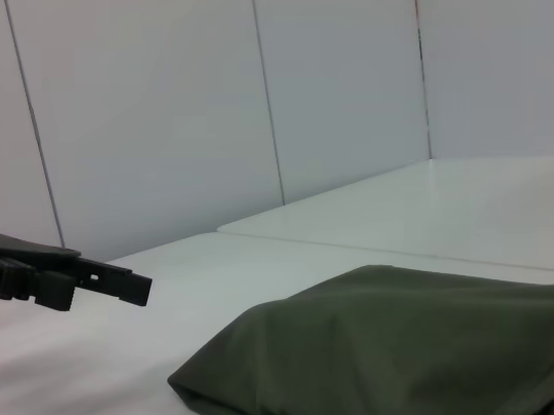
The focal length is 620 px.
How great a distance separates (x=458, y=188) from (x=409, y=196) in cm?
7.9

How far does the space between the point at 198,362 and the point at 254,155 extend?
711mm

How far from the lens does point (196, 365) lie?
42.5cm

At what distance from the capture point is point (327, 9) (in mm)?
1181

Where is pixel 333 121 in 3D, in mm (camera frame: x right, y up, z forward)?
(110, 167, 1212)

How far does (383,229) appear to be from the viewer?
0.82m

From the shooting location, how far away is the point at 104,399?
45.0 cm

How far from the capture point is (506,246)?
25.98 inches

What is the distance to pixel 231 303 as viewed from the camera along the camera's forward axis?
0.61 m

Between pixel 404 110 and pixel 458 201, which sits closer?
pixel 458 201

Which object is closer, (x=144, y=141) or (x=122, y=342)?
(x=122, y=342)

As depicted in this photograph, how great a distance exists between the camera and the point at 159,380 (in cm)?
46.5

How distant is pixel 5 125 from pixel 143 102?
20.6 centimetres

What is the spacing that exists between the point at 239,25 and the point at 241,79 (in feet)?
0.30

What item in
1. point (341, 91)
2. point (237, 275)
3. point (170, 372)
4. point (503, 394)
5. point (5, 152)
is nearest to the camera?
point (503, 394)

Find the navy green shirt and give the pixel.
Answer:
[406, 356]

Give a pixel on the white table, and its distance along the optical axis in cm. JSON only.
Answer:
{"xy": [77, 388], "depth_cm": 47.6}

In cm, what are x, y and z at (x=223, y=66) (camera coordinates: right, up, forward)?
(-9.1, 24.0, 105.8)

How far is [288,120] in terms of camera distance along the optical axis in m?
1.15
